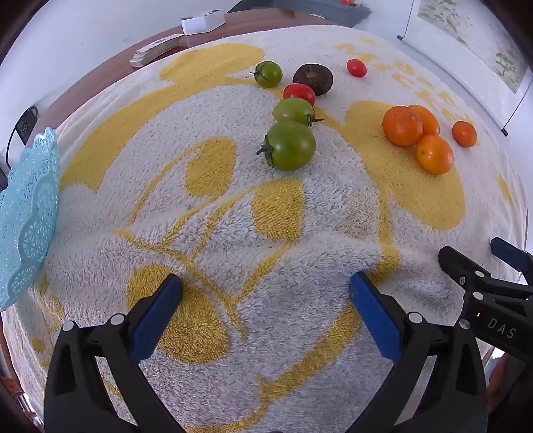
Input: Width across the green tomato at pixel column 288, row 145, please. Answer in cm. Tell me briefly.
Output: About 3.2 cm across.
